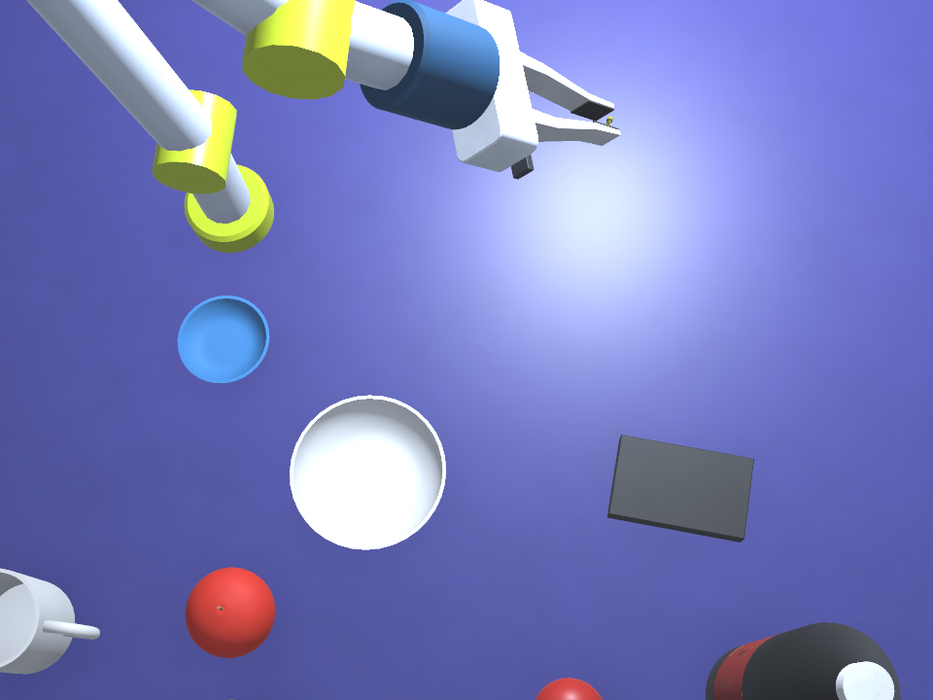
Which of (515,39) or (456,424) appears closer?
(515,39)

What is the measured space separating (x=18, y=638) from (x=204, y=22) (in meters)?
0.63

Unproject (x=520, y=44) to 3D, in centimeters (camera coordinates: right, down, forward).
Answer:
(5.5, -30.9, 118.5)

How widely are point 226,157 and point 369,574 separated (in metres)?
0.38

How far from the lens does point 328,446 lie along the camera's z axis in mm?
1052

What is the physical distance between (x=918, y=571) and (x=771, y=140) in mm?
427

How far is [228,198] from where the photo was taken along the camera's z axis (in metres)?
1.05

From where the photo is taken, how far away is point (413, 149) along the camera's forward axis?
1.15 metres

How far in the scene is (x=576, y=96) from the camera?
34.42 inches

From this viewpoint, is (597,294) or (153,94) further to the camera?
(597,294)

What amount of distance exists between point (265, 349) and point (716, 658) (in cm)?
48.2

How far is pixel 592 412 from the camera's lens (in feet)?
3.50

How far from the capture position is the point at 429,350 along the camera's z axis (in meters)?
1.09

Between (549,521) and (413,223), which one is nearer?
(549,521)

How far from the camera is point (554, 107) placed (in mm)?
1162

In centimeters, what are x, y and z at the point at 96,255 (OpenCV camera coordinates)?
(-35.6, -9.1, 112.7)

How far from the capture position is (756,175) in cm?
113.4
